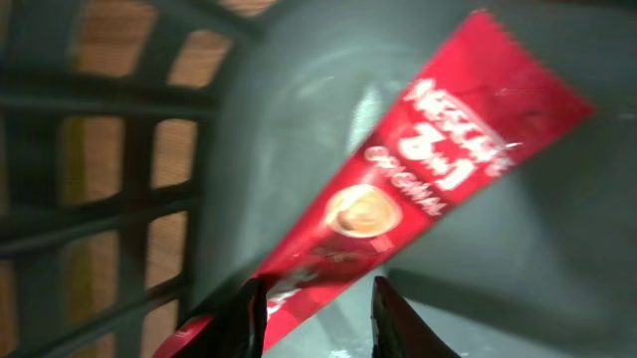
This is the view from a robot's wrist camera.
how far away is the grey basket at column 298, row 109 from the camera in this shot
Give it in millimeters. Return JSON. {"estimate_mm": 118}
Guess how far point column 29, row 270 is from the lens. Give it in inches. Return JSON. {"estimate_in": 3.2}
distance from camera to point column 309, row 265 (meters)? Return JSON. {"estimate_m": 0.107}
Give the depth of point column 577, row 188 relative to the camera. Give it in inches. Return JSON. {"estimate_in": 3.5}
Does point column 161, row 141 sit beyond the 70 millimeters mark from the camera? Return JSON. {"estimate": true}
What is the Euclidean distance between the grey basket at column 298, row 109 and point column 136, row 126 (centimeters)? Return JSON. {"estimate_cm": 5.3}
